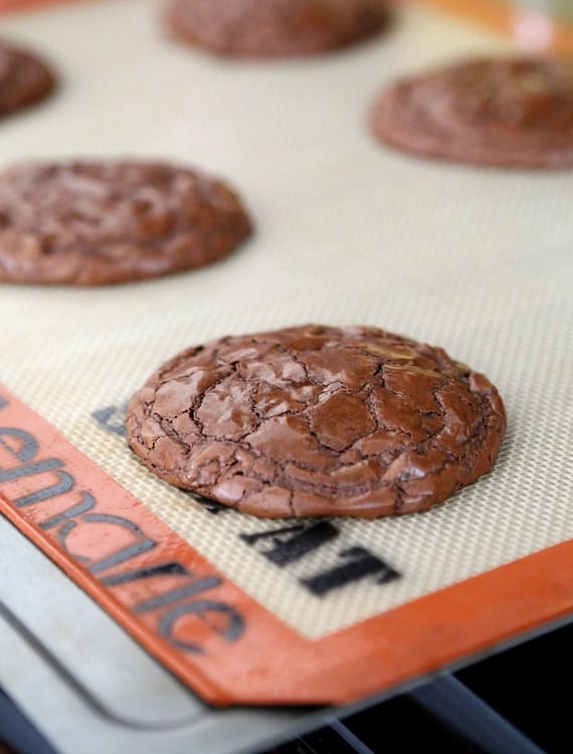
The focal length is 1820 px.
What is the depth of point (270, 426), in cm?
39.6
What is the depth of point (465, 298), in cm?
49.8
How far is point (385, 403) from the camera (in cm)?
40.1
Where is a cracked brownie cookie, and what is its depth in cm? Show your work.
Location: (317, 421)
Endpoints: (127, 418), (504, 427)
Size in pixels = √((504 − 127)² + (427 − 418)²) = 377 px
Actual size ≈ 8.3 cm
Depth = focal length × actual size / size in pixels = 1820 × 8.3 / 377 = 40.1 cm
